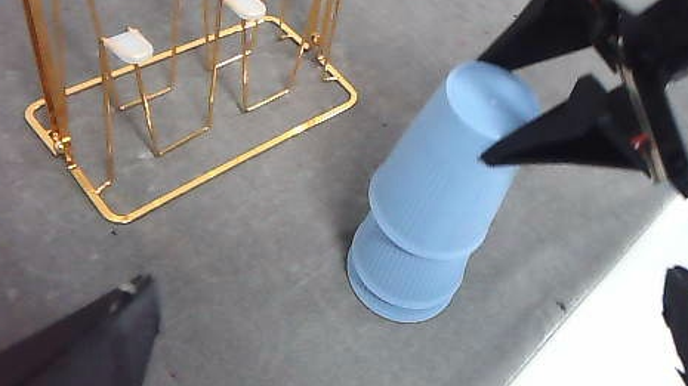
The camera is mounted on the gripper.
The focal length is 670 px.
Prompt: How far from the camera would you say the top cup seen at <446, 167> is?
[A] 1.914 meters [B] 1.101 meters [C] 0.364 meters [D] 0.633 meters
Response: C

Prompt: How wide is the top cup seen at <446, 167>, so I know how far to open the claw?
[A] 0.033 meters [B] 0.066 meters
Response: B

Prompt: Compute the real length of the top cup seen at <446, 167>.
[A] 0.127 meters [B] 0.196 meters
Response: A

